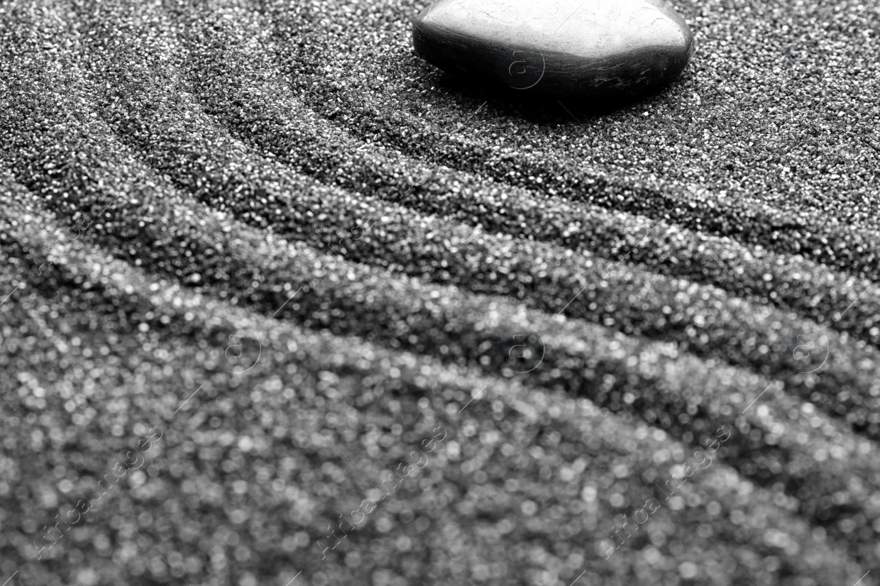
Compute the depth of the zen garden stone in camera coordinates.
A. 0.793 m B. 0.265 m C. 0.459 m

B

